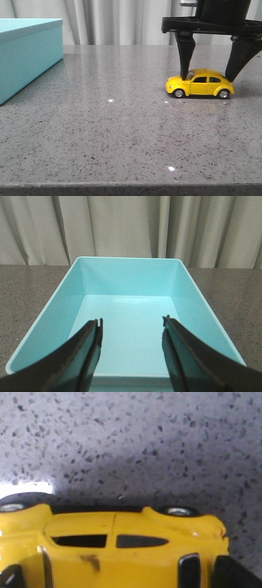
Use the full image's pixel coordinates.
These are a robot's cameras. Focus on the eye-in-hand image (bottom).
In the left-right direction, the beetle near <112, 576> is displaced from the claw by 4 millimetres left.
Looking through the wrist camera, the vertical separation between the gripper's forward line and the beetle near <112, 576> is 7 millimetres up.
